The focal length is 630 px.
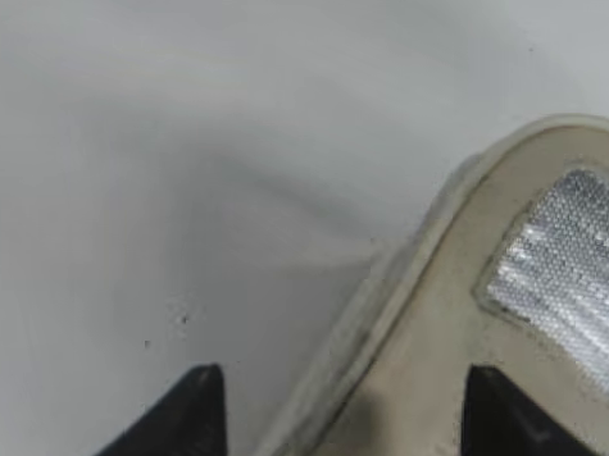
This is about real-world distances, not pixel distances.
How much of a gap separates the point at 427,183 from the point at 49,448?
0.22 meters

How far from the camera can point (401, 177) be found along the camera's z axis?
0.33 m

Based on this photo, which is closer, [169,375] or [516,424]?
[516,424]

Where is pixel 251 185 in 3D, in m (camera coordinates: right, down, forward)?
(-0.027, -0.022, 0.324)

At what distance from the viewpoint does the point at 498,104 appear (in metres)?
0.34

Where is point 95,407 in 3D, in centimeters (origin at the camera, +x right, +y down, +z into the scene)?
(-9.8, 8.4, 30.0)

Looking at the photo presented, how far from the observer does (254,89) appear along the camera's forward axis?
33.5 cm

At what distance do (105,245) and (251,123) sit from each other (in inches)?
3.78

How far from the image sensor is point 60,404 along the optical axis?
0.987 feet

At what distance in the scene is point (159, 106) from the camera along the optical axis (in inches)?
13.12

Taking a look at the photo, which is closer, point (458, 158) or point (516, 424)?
point (516, 424)

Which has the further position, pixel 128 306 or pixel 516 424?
pixel 128 306

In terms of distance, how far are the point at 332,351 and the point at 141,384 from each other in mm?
92

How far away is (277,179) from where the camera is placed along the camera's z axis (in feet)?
1.06

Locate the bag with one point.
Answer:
(432, 336)

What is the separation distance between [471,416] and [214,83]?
262 millimetres

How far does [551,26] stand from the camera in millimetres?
346

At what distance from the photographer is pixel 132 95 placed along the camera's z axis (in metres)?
0.34
